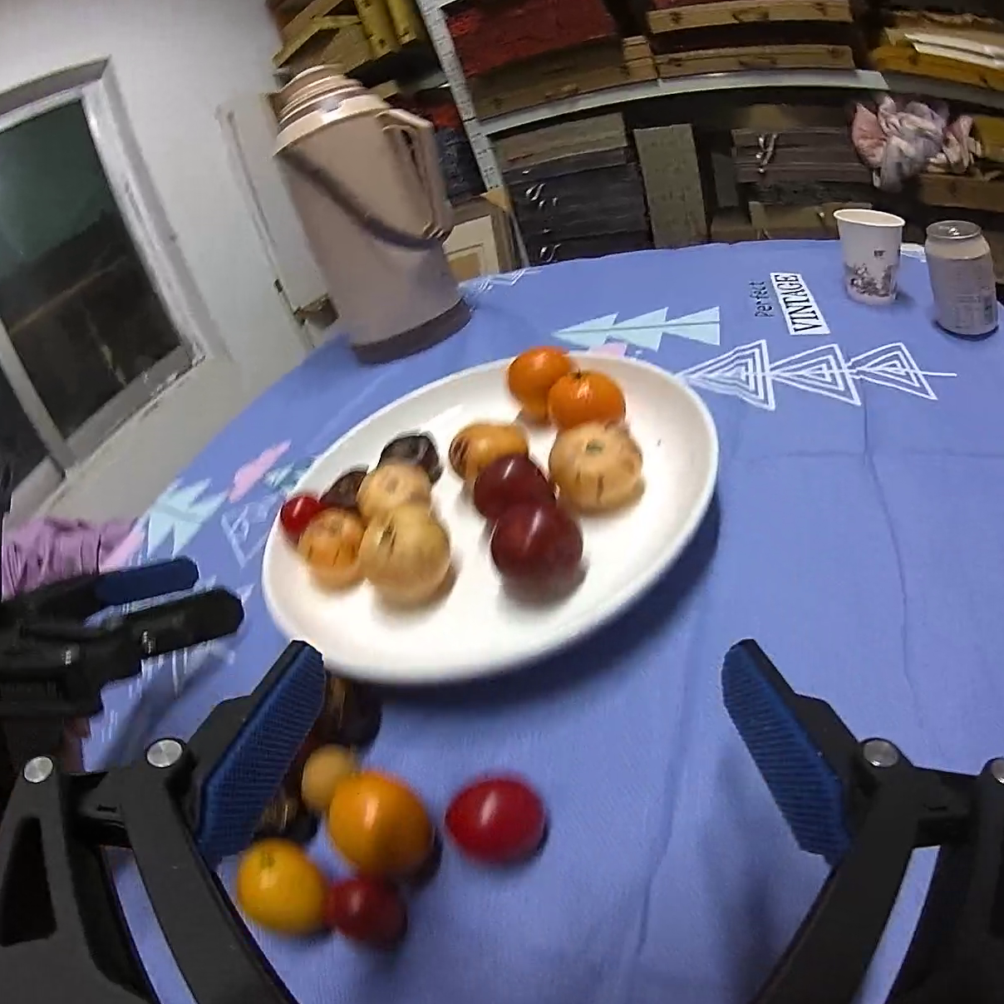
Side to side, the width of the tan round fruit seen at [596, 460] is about 1.8 inches.
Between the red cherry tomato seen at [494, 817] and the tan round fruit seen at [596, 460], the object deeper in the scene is the tan round fruit.
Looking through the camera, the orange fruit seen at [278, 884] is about 4.8 inches away.
